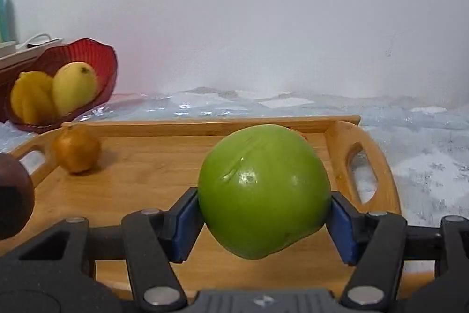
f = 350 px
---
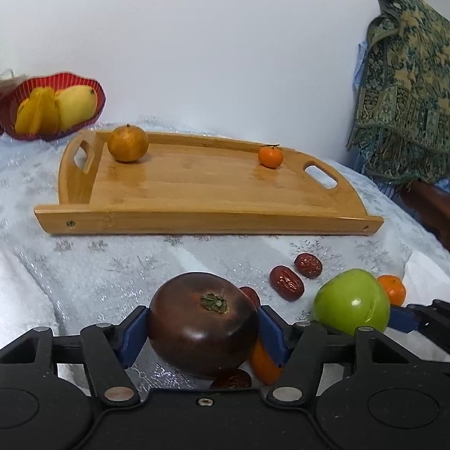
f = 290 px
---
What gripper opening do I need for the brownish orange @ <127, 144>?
0.051 m
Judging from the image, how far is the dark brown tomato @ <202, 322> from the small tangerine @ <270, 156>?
0.345 m
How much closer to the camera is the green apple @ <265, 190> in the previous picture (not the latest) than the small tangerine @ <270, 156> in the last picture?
0.301 m
